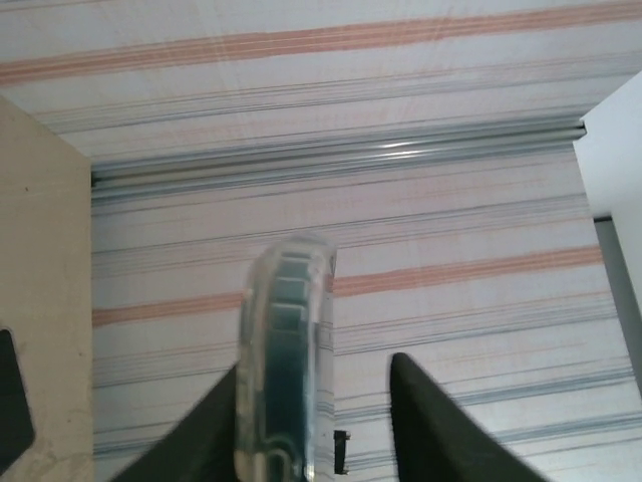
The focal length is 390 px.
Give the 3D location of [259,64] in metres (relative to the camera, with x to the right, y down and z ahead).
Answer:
(-0.074, -0.224, 0.502)

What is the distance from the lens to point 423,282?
2.406 ft

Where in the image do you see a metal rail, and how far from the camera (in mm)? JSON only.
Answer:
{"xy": [402, 151], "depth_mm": 761}

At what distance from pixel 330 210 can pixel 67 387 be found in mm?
507

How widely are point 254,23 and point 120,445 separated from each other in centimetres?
68.6

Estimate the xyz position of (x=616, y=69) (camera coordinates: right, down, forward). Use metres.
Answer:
(0.480, -0.270, 0.621)

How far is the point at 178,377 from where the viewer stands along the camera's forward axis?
685 millimetres

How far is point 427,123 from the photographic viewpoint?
2.337 ft

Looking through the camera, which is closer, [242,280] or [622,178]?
[242,280]

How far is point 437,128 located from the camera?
28.87 inches

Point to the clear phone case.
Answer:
[284,362]

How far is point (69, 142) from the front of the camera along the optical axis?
62.2 cm

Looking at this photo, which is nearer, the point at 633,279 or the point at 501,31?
the point at 501,31

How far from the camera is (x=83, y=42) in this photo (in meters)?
0.427

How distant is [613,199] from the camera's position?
1766 mm

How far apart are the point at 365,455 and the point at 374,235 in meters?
0.388

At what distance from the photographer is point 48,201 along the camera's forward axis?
1.828 feet

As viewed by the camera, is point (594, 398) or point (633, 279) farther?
point (633, 279)

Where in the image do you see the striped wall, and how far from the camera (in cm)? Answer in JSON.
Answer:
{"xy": [482, 302], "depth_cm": 72.9}

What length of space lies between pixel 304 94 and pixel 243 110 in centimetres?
10.0
